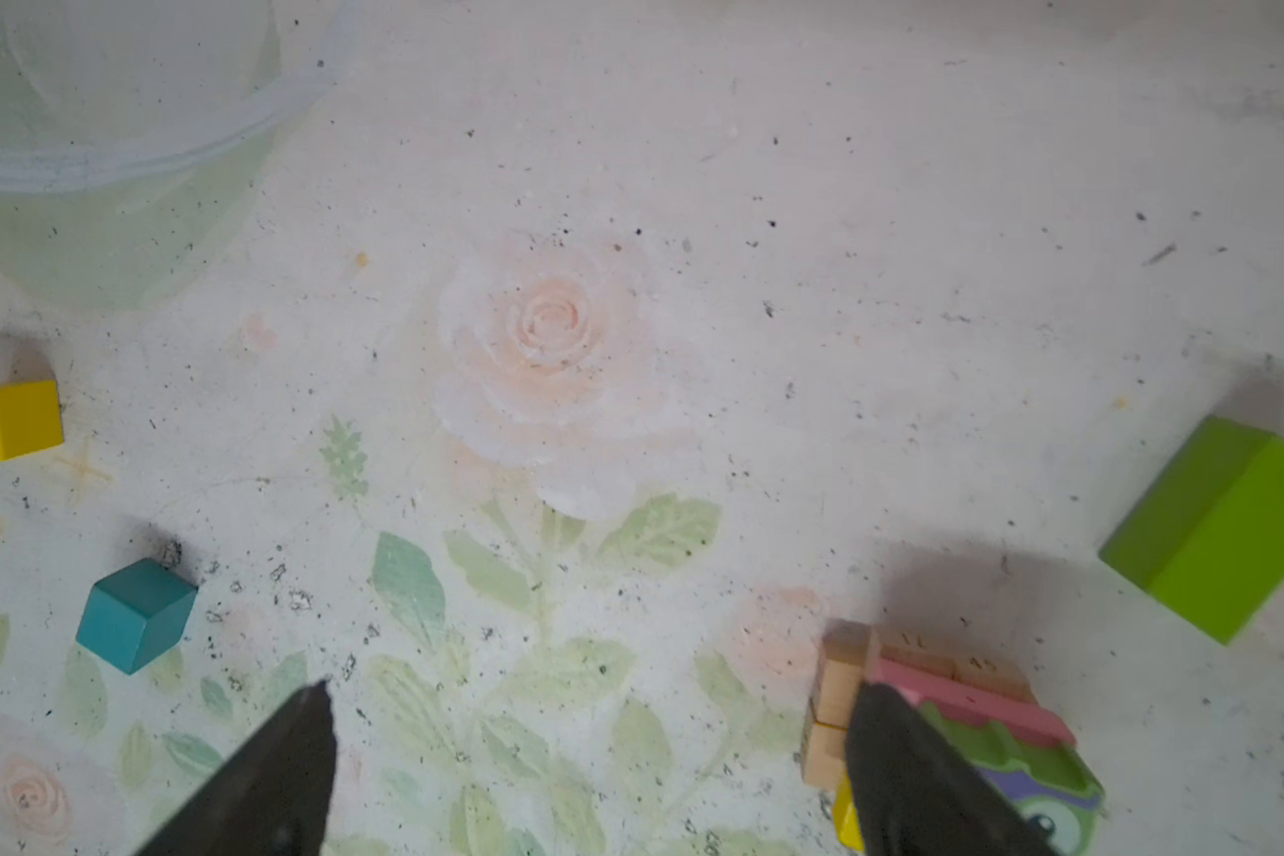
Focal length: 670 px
the teal cube range from camera:
29 centimeters
depth to the lime-green bar:
21 centimeters
3D dist the teal cube seen at (136, 613) to the lime-green bar seen at (1226, 528):
41 centimeters
the teal cube est. width:
4 centimeters
